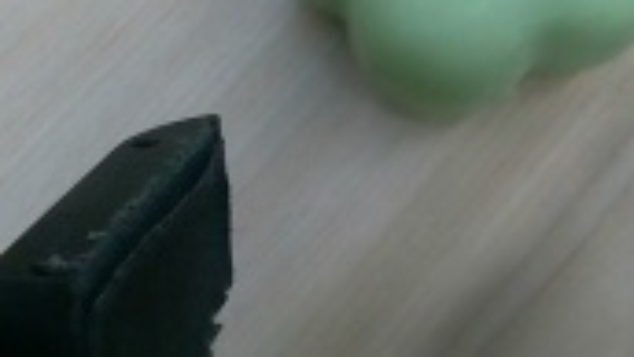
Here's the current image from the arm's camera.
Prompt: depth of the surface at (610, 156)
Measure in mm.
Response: approx. 135mm

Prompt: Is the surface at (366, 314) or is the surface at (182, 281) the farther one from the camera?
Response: the surface at (366, 314)

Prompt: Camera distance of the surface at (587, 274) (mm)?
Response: approx. 133mm

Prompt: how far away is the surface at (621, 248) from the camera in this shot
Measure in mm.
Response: approx. 133mm

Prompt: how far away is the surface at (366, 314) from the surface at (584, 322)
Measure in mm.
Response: approx. 37mm

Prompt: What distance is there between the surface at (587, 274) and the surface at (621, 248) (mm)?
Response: approx. 7mm

